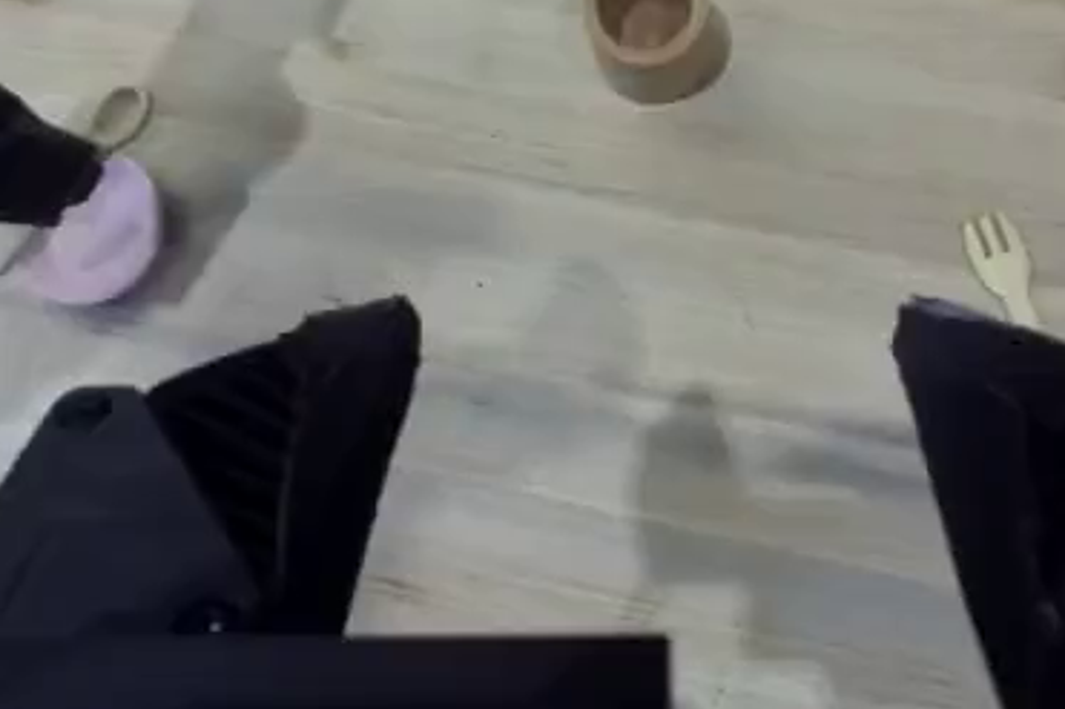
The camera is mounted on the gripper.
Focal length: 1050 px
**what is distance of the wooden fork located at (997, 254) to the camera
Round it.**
Approx. 20in

